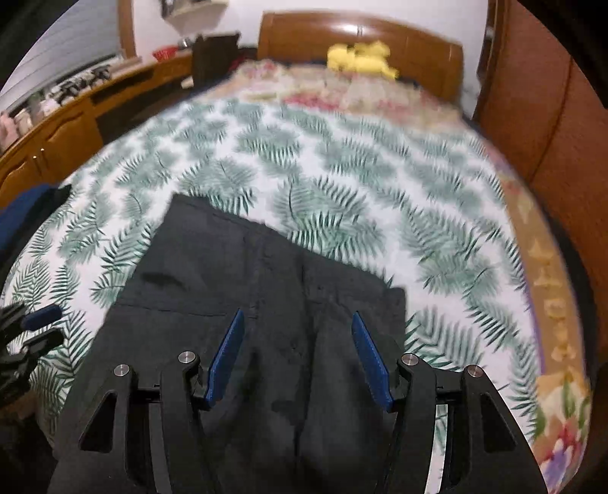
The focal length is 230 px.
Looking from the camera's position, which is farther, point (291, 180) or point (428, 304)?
point (291, 180)

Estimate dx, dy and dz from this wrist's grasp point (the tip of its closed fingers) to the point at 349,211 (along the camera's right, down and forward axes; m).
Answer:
(0.079, -0.100, 0.224)

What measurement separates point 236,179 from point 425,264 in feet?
1.134

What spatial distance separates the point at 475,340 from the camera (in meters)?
0.213

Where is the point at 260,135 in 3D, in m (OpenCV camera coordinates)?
(-0.094, -0.290, 0.525)

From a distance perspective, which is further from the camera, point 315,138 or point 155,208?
point 315,138

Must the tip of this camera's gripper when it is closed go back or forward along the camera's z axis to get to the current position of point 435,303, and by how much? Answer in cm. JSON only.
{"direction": "forward", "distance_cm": 12.1}

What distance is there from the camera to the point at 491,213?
351mm

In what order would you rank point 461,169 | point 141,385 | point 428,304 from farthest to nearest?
point 461,169 > point 428,304 > point 141,385

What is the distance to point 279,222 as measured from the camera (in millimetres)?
328

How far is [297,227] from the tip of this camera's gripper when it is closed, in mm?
207

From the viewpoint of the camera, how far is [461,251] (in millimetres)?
301

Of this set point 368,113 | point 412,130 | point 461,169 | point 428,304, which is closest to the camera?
point 428,304

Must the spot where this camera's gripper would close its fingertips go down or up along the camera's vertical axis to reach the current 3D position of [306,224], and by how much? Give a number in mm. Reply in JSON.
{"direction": "up", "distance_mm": 75}

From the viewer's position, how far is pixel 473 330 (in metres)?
0.222

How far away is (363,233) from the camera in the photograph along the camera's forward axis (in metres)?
0.322

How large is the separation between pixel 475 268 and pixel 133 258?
1.671 ft

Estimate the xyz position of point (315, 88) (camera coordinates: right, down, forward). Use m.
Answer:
(0.085, -0.817, 0.960)

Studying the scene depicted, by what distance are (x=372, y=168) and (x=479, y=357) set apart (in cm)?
39.0

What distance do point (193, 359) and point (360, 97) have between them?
3.891 ft

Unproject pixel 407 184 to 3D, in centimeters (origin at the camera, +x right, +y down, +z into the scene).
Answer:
(21.4, -13.2, 40.9)

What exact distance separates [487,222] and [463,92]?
1.620 metres

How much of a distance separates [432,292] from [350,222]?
15.4 cm

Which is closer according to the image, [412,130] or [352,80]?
[412,130]

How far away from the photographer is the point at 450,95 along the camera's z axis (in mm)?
1099

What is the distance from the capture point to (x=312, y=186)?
15.40 inches

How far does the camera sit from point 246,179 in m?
0.403
